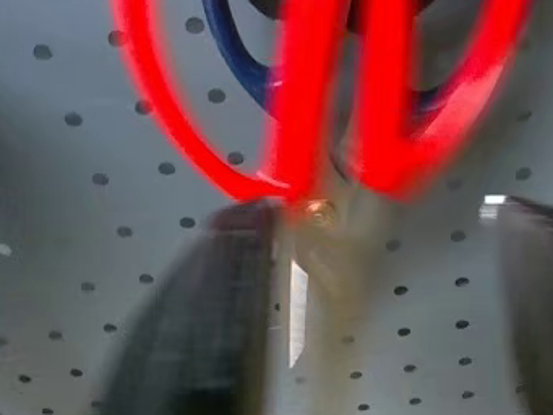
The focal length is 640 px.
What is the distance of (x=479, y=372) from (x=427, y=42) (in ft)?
0.528

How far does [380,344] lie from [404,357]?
1.4 cm

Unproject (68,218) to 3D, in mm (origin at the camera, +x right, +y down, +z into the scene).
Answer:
(-76, 4, 242)

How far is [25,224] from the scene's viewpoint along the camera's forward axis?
24.6 cm

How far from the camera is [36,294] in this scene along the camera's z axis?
270mm

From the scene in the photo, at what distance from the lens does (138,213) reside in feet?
0.779

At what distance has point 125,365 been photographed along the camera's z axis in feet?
0.245

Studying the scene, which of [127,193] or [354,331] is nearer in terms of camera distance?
[127,193]

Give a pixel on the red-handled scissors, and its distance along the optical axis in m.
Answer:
[320, 13], 0.109 m

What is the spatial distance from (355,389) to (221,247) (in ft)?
0.746

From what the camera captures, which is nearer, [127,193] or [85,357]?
[127,193]

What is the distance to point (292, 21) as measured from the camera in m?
0.111

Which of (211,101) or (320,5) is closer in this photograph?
(320,5)

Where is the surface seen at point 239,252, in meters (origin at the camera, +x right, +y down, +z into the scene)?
(-0.005, 0.006, 0.084)

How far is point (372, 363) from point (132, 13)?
208 mm

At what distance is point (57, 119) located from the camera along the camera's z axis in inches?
8.49

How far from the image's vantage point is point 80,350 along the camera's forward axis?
0.291 m

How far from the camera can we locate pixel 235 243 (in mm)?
86
